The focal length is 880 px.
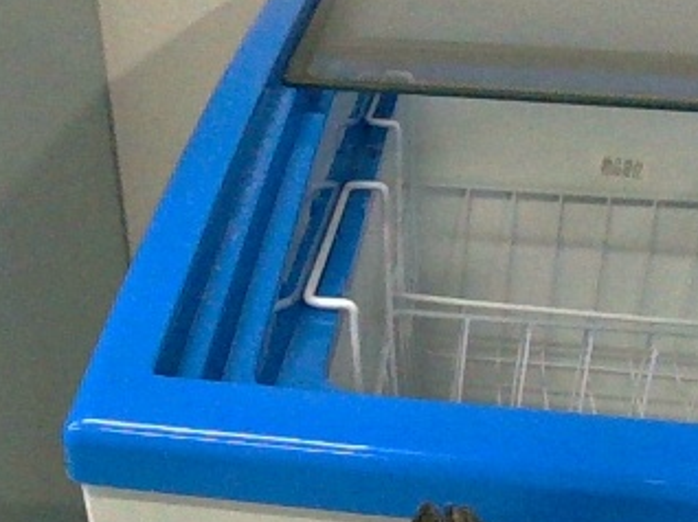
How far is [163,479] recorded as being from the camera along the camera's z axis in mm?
248

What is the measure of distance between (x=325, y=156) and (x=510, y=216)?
1.137ft

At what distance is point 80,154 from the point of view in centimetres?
79.7

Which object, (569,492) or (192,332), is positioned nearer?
(569,492)

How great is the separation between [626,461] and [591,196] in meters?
0.549

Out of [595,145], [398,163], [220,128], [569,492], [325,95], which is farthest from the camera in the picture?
[595,145]

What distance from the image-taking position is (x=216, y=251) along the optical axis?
0.322m

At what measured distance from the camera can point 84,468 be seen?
0.822ft

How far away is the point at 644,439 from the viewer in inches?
9.30

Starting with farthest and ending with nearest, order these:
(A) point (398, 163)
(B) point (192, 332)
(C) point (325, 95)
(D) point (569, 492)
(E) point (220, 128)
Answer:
(A) point (398, 163)
(C) point (325, 95)
(E) point (220, 128)
(B) point (192, 332)
(D) point (569, 492)

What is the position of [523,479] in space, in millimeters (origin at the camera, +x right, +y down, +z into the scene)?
(47, 58, 229)

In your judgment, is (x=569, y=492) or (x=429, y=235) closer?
(x=569, y=492)

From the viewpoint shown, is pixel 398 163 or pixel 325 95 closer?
pixel 325 95

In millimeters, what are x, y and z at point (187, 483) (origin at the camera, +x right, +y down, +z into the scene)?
(-46, 64, 247)

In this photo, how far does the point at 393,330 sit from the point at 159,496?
28.9 centimetres

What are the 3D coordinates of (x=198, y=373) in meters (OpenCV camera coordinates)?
(-0.048, 0.036, 0.279)

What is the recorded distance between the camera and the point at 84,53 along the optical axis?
2.632ft

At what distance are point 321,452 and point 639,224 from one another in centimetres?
58.7

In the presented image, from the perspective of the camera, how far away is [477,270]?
31.28 inches

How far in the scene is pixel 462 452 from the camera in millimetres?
235

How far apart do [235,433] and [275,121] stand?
0.190 m

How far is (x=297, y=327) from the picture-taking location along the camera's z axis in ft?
1.139

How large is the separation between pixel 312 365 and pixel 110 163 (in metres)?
0.598
